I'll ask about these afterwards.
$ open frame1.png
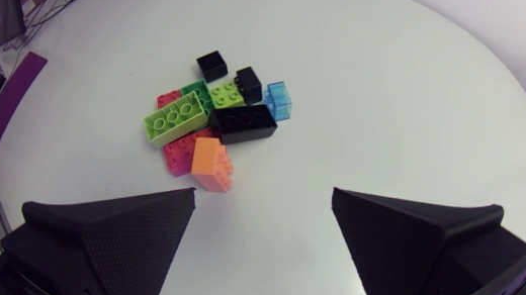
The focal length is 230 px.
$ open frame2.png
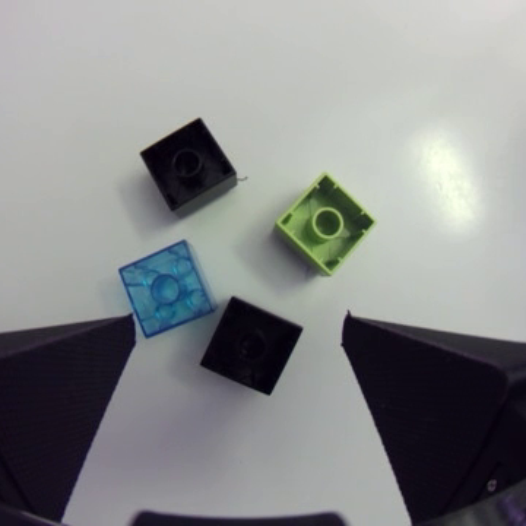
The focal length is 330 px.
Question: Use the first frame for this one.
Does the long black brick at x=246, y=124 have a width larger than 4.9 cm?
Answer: No

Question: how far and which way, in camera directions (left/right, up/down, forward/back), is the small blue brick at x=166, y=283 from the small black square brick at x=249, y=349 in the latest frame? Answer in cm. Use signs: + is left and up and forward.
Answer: +3.4, +2.7, +0.3

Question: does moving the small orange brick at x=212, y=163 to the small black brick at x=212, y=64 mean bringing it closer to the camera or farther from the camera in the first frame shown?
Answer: farther

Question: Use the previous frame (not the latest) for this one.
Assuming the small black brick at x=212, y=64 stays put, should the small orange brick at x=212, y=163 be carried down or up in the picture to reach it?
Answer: up

